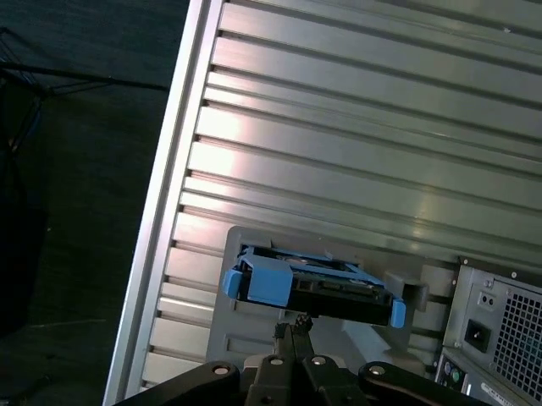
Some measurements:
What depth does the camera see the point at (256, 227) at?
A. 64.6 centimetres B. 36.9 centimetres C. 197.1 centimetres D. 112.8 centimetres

B. 36.9 centimetres

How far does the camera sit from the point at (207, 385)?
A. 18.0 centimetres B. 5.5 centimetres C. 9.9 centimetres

C. 9.9 centimetres

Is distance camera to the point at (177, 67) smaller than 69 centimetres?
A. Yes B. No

A. Yes

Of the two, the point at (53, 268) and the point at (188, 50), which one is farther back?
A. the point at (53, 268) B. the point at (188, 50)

A. the point at (53, 268)

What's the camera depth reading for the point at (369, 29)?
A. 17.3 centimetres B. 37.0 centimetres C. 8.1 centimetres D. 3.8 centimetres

B. 37.0 centimetres

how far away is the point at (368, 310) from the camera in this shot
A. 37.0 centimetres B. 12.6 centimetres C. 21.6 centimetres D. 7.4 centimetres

C. 21.6 centimetres

